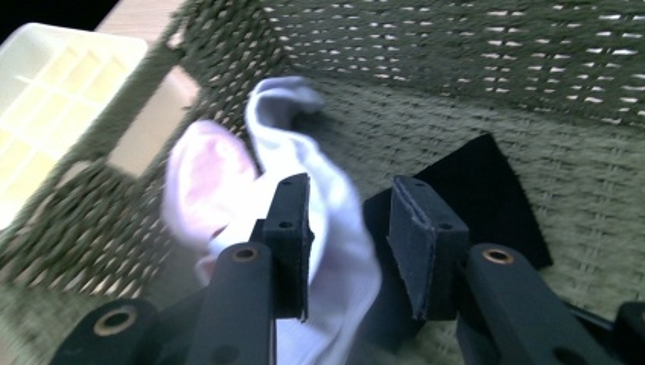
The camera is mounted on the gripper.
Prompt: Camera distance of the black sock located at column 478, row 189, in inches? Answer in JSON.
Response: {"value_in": 7.9}

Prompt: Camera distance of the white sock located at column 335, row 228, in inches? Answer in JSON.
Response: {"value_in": 5.5}

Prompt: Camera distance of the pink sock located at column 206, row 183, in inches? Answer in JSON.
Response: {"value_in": 8.7}

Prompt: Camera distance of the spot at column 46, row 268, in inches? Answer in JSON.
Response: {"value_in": 7.7}

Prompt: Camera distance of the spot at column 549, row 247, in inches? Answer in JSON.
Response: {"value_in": 7.3}

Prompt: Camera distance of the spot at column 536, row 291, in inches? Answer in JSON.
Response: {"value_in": 2.4}

